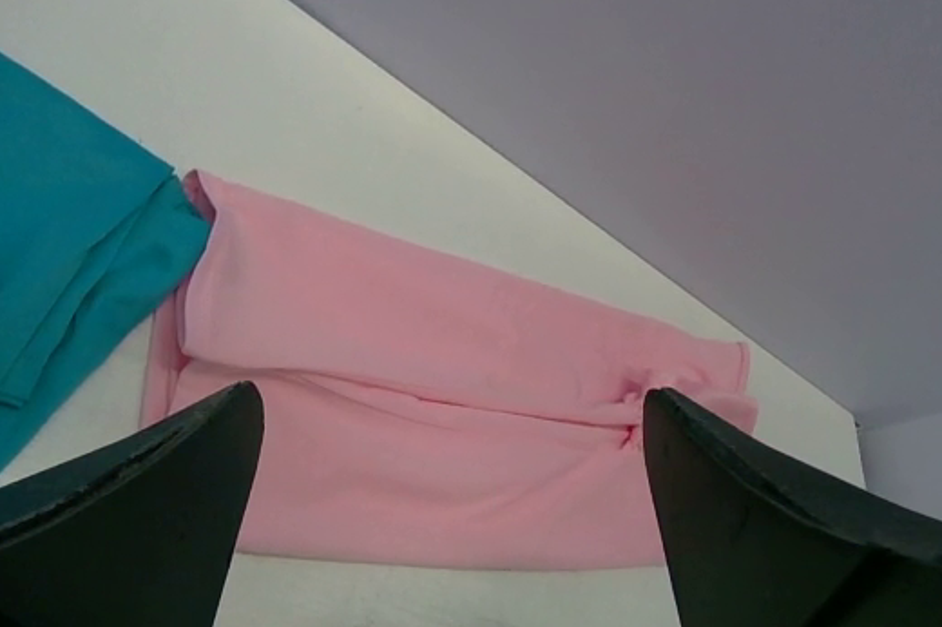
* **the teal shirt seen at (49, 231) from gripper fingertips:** 286 millimetres
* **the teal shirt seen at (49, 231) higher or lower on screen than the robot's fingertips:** higher
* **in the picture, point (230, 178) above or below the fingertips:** above
